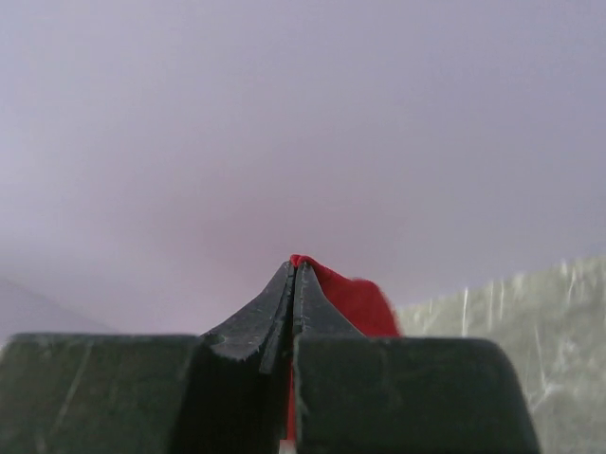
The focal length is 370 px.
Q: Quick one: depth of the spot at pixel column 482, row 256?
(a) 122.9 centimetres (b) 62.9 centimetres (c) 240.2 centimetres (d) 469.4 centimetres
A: (b)
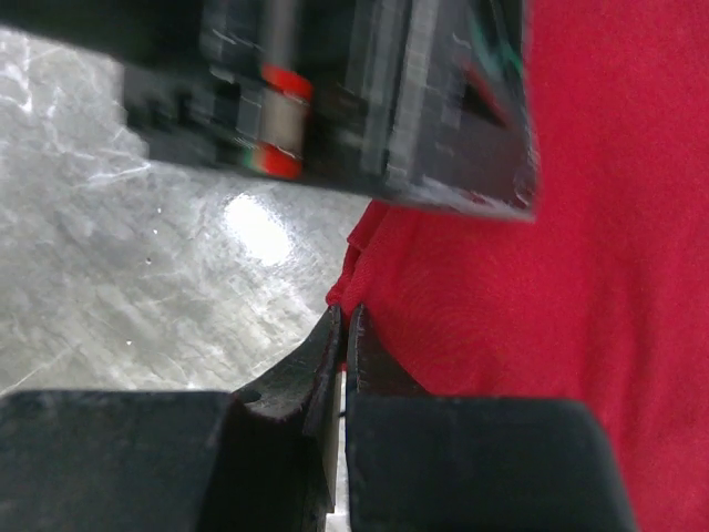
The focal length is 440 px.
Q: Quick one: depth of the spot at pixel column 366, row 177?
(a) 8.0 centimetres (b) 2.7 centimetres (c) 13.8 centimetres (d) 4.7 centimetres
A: (a)
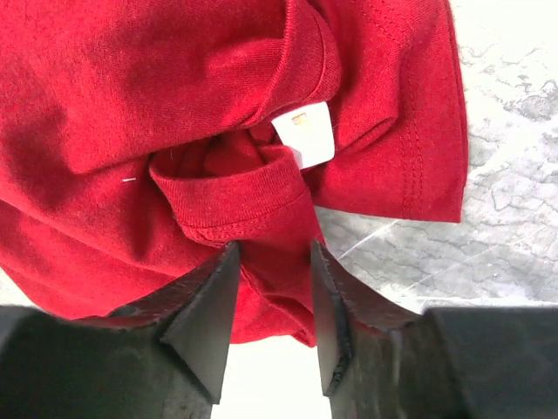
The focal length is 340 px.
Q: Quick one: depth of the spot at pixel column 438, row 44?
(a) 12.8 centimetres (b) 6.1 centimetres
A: (a)
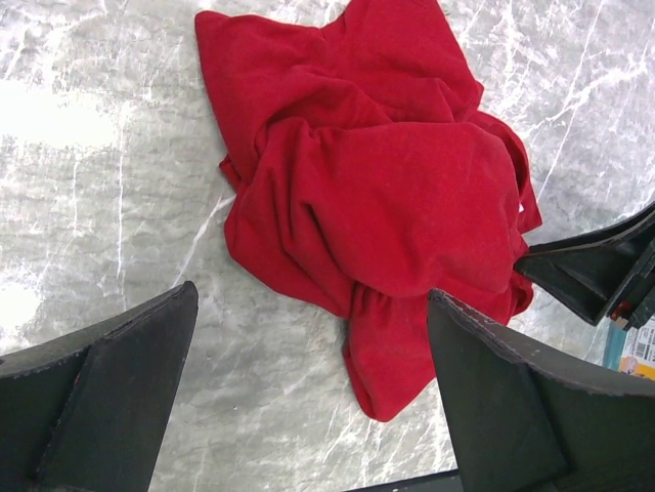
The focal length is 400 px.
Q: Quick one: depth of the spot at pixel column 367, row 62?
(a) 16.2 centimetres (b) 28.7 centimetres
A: (b)
